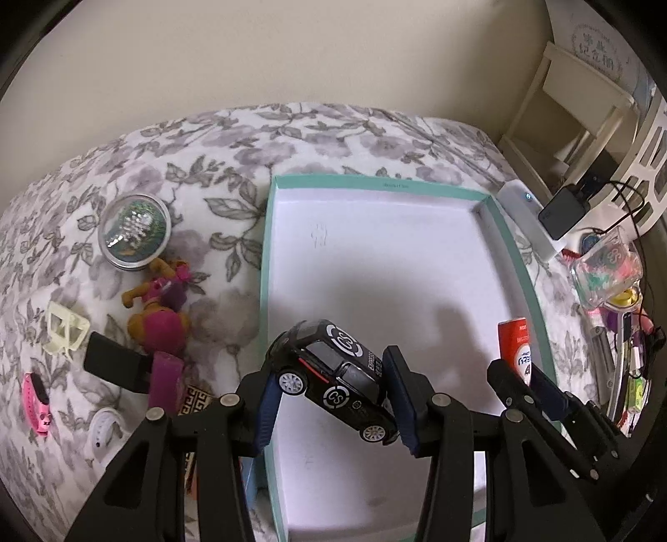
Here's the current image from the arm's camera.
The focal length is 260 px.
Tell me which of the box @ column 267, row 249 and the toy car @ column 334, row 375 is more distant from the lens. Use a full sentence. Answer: Ranking the box @ column 267, row 249 and the toy car @ column 334, row 375 by depth, the farther comes out as the box.
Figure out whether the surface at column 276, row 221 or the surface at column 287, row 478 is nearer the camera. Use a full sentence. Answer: Between the surface at column 287, row 478 and the surface at column 276, row 221, the one that comes first in depth is the surface at column 287, row 478.
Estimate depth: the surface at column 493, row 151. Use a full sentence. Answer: The camera is separated from the surface at column 493, row 151 by 34.7 centimetres.
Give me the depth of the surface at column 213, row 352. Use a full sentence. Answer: The camera is separated from the surface at column 213, row 352 by 16.4 centimetres.
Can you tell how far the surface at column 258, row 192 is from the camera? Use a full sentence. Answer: The surface at column 258, row 192 has a depth from the camera of 23.3 centimetres.
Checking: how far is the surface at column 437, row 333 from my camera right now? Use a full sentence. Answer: The surface at column 437, row 333 has a depth from the camera of 18.5 centimetres.
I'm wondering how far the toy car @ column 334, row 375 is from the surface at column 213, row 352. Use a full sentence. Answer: The segment joining the surface at column 213, row 352 and the toy car @ column 334, row 375 has a length of 11.2 centimetres.
